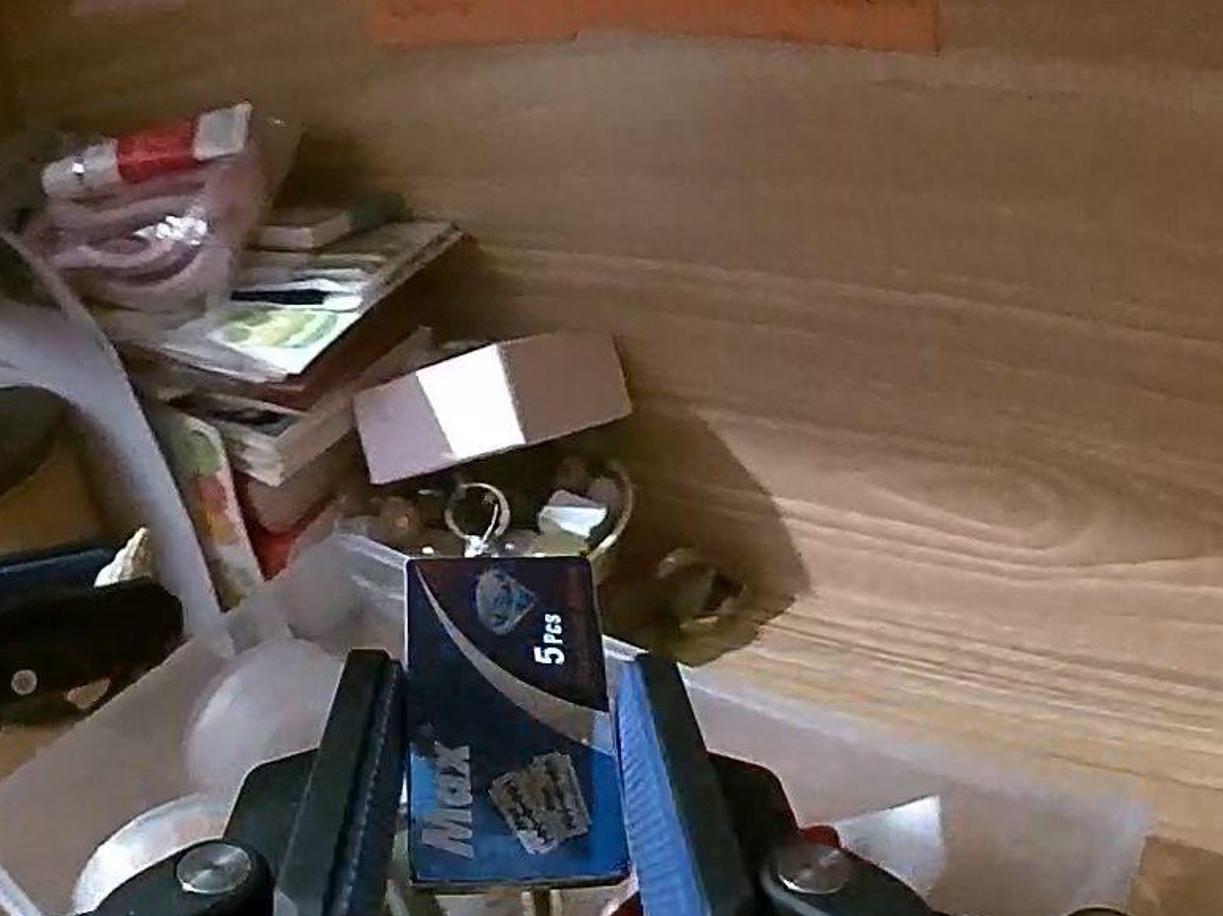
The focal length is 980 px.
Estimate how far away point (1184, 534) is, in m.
0.265
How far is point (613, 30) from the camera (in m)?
0.294
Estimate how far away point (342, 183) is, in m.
0.386
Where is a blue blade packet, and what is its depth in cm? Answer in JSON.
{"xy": [512, 780], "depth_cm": 11.8}
